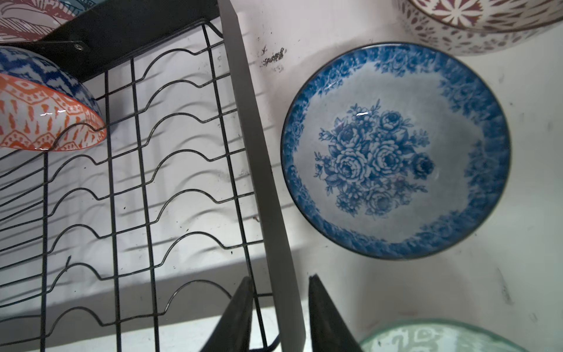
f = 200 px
Question: Which of the floral bowl located at (x=396, y=152) and the point at (x=446, y=79) is at the front, depth-wise?
Answer: Of the floral bowl located at (x=396, y=152) and the point at (x=446, y=79), the lower depth value goes to the point at (x=446, y=79).

Question: In terms of depth, which comes first from the camera: the point at (x=361, y=166) or the point at (x=174, y=27)?
Answer: Of the point at (x=361, y=166) and the point at (x=174, y=27), the lower depth value goes to the point at (x=361, y=166).

Question: I'd like the distance from the camera to the point at (x=241, y=168).
Answer: The photo places the point at (x=241, y=168) at a depth of 7.3 in.

Question: depth of the point at (x=172, y=93)
Answer: From the lens, the point at (x=172, y=93) is about 8.4 in away.

Question: Distance of the point at (x=143, y=185) from the lens?
Answer: The estimated depth of the point at (x=143, y=185) from the camera is 7.9 in.

Question: Find the distance between the point at (x=493, y=134) and the camera.
Answer: Along the camera's viewing axis, the point at (x=493, y=134) is 4.1 in out.

Question: What's the distance between the point at (x=241, y=168) and the floral bowl located at (x=396, y=152)?
Answer: The distance separating the point at (x=241, y=168) and the floral bowl located at (x=396, y=152) is roughly 5.1 in.

